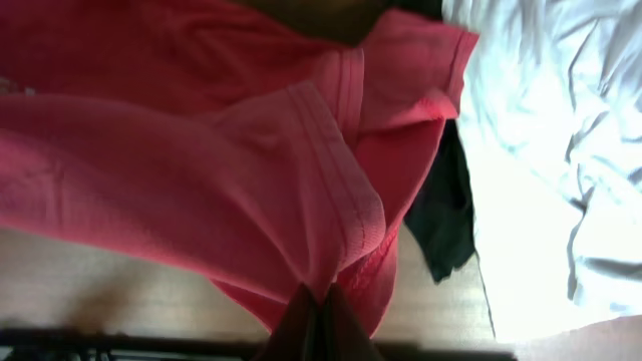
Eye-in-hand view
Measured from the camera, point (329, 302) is 0.078 meters away.
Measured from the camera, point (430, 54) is 0.276 meters away.
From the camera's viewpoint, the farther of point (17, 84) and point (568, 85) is point (17, 84).
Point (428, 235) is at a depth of 0.355 meters.
